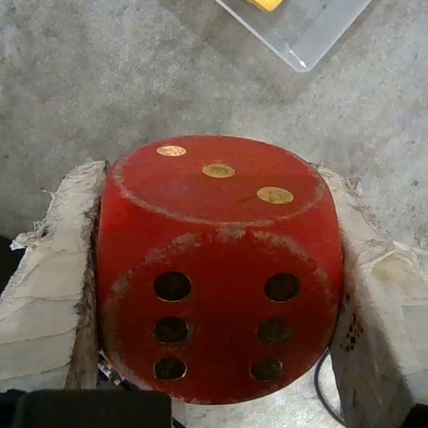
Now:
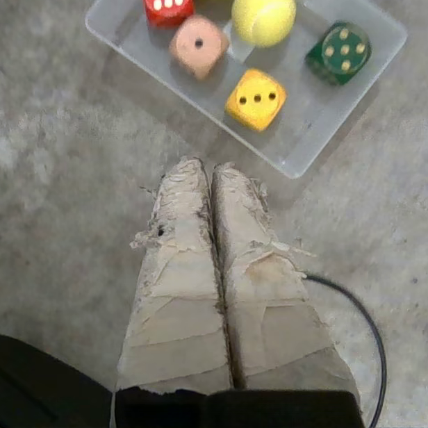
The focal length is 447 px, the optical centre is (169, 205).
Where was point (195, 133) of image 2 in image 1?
[192, 11]
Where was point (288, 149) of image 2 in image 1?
[297, 35]
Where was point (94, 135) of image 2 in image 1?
[73, 11]
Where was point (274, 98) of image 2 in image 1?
out of view
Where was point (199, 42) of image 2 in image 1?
out of view
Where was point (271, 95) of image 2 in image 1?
out of view
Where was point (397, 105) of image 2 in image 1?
out of view
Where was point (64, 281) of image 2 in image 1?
[47, 177]
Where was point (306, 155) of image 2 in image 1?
[318, 43]
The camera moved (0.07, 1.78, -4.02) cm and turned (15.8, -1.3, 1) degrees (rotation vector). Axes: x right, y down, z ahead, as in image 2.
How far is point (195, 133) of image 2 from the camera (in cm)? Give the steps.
Match in image 1: (192, 11)
Lens distortion: small
Corrected for the turn = (192, 11) rotated by (-15.8, 1.3, -1) degrees = (198, 144)
Shift in y = 144 - 133 = 11 px
Pixels from centre = 144 - 205 = -61 px
Depth = (focal length * move down - pixels from centre * move ahead) / shift = (447 * 1.78 - (-61) * (-4.02)) / 11 = (795.66 - 245.22) / 11 = 550.44 / 11 = 50.0 cm
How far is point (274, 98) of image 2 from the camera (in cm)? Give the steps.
Match in image 1: out of view, so can't triangulate
Depth by eye: about 45.6 cm
